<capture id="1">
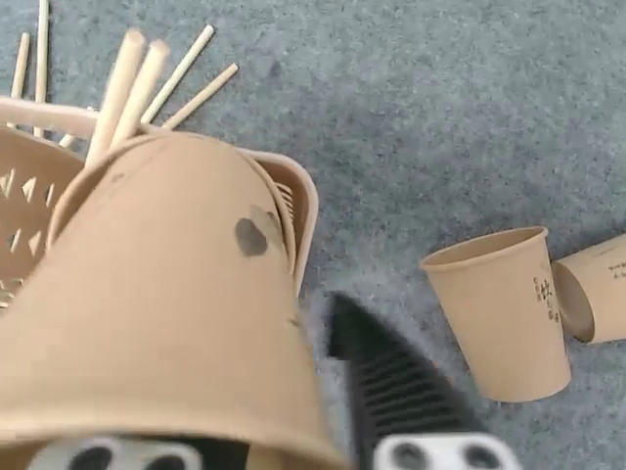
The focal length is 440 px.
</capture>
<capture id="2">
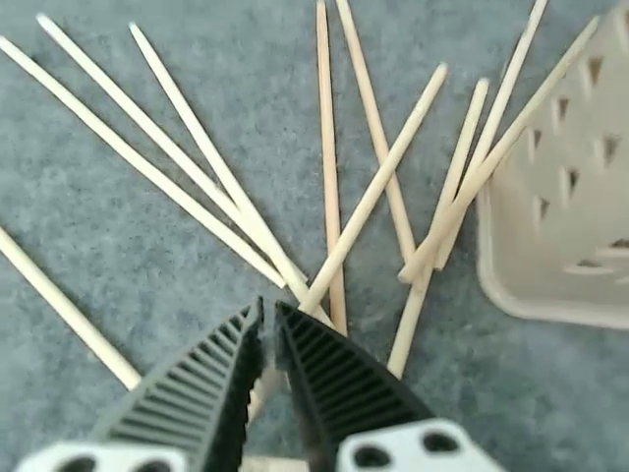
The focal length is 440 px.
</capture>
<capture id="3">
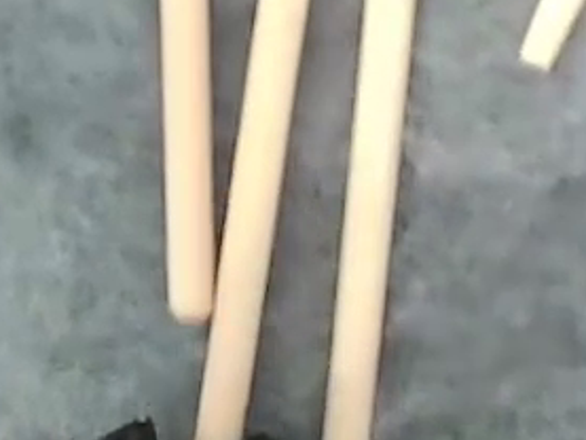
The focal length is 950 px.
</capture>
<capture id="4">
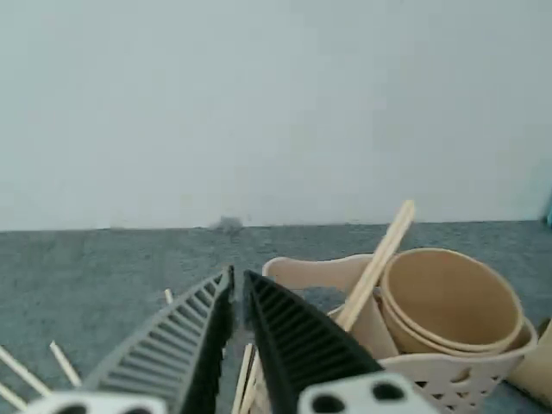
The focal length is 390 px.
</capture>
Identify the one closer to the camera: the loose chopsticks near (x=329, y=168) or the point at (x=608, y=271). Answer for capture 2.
The point at (x=608, y=271).
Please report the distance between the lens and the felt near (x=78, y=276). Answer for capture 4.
Around 43.1 centimetres.
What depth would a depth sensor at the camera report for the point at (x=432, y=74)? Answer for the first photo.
That's 32.1 centimetres.
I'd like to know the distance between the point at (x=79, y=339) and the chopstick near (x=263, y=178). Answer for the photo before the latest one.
3.2 centimetres
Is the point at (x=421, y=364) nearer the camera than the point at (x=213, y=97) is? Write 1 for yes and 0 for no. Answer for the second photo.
1
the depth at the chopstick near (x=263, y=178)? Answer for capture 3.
That's 11.9 centimetres.
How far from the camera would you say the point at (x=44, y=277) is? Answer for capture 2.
17.4 centimetres.
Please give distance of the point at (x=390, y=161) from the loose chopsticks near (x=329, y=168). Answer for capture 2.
I'd say 2.8 centimetres.
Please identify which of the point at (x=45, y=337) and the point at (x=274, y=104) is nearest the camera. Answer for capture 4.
The point at (x=45, y=337) sits closer.
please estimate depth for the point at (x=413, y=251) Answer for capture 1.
About 30.4 centimetres.
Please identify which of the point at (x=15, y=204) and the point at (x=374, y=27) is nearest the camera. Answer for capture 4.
The point at (x=374, y=27).
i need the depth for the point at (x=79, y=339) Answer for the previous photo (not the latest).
12.3 centimetres from the camera.
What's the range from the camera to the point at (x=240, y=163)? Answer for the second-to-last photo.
The camera is 12.0 centimetres from the point at (x=240, y=163).
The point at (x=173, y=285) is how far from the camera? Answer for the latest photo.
43.4 centimetres from the camera.
